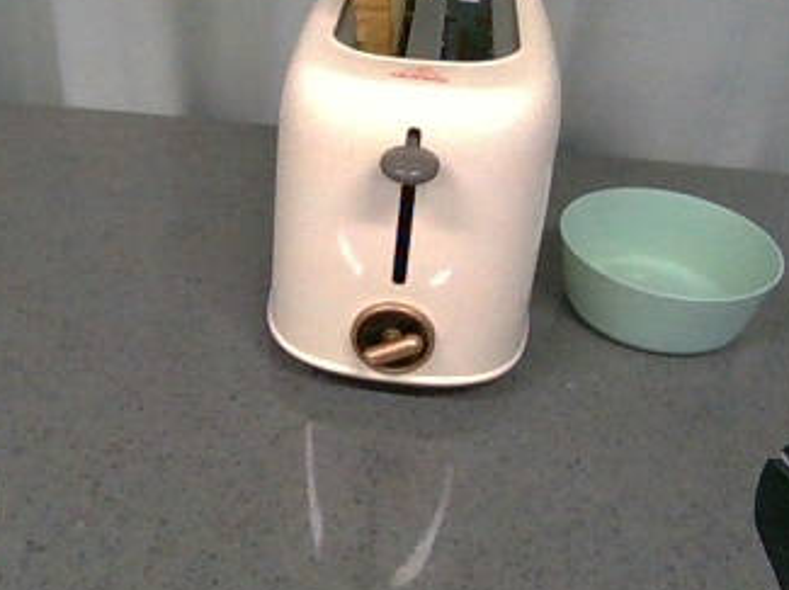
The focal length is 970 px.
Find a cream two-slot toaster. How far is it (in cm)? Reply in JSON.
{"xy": [416, 156], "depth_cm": 39.0}
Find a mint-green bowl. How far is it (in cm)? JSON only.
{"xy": [671, 273], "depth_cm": 58.2}
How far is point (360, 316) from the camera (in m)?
0.448
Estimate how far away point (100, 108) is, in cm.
79.2
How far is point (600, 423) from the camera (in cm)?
47.0
